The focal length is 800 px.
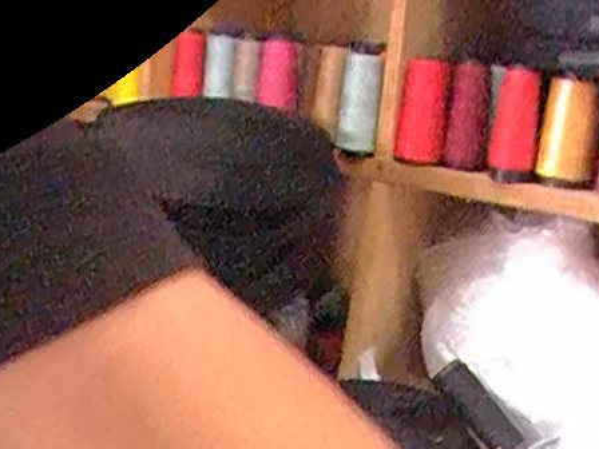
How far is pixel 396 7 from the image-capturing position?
807mm

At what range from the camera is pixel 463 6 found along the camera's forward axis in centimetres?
80.8

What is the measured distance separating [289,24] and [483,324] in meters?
0.400

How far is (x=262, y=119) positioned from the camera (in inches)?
37.17

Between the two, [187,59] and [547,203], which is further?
[187,59]

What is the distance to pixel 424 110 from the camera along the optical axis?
0.834 meters

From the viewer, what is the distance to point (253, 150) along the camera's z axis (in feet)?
3.116

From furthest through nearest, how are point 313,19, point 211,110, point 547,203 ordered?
point 211,110 > point 313,19 > point 547,203

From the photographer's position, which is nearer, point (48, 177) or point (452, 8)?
point (452, 8)

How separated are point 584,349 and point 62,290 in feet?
2.125

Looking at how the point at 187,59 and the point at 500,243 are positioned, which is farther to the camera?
the point at 187,59

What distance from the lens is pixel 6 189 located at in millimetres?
1068

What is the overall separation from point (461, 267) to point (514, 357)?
0.111 m

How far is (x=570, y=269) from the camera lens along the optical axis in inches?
31.33

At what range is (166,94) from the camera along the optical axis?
3.348ft

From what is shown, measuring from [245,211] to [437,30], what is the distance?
310 millimetres

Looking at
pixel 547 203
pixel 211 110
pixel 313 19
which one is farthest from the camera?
pixel 211 110

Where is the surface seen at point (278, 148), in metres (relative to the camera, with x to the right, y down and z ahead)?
(-0.024, -0.087, 0.926)

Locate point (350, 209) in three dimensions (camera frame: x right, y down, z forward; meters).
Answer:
(0.055, -0.017, 0.863)

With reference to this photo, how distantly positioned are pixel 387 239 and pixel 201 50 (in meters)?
0.343

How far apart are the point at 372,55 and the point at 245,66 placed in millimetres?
193

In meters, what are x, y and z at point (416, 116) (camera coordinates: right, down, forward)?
(0.122, -0.112, 0.836)

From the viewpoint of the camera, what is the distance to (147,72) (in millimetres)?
1027
